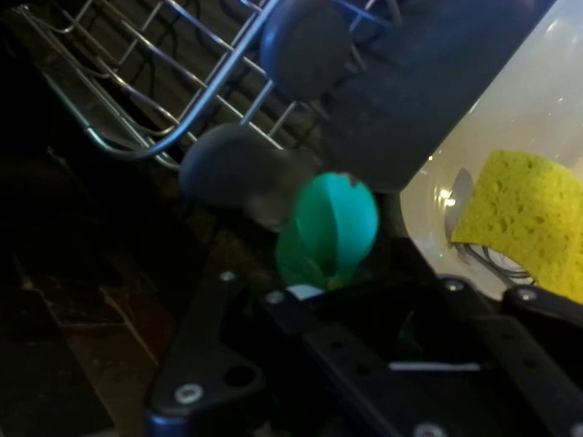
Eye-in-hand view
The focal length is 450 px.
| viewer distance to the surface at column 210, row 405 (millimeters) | 84 |
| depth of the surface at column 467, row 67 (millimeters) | 242 |
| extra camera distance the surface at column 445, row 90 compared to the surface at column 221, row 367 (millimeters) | 154 |
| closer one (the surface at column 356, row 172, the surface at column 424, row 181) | surface at column 356, row 172 |
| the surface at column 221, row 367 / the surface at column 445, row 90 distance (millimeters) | 211 |
